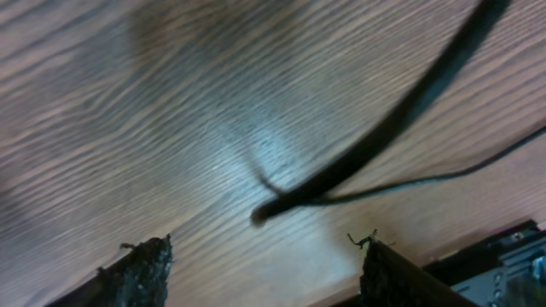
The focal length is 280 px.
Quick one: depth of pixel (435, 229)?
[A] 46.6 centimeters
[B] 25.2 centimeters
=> [B] 25.2 centimeters
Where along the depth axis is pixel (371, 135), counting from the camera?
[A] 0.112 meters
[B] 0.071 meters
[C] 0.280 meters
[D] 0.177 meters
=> [D] 0.177 meters
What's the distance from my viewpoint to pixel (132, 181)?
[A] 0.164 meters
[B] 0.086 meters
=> [A] 0.164 meters
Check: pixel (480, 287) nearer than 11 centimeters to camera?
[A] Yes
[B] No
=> [B] No
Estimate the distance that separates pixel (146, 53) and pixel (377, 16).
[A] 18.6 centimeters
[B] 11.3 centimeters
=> [B] 11.3 centimeters
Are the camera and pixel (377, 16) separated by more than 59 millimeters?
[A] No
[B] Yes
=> [B] Yes
